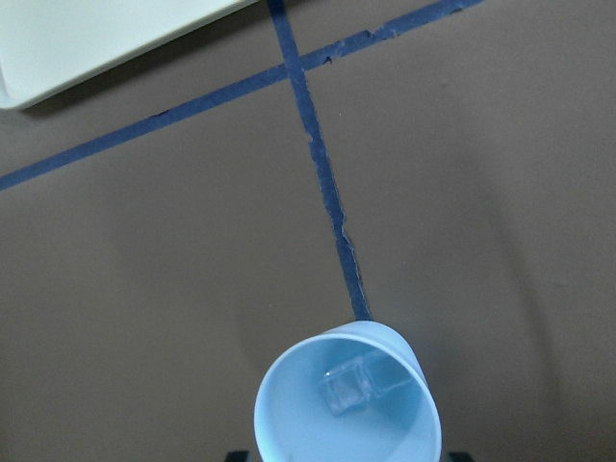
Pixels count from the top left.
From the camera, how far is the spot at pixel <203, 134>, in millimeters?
314
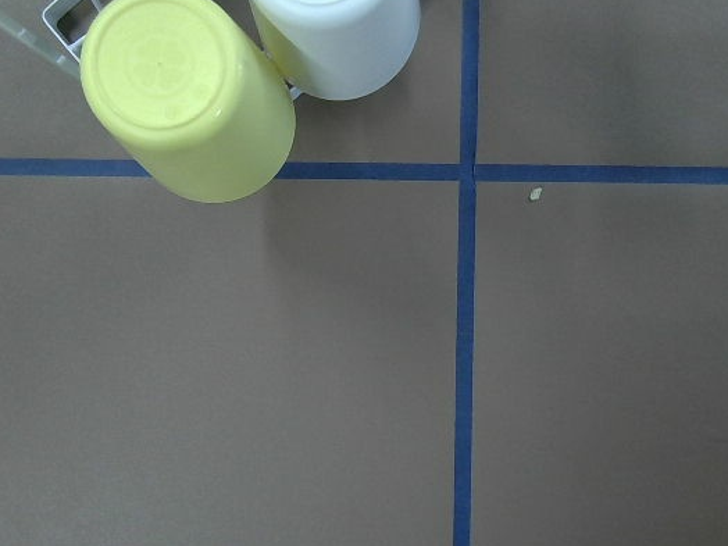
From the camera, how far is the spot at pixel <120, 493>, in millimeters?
379
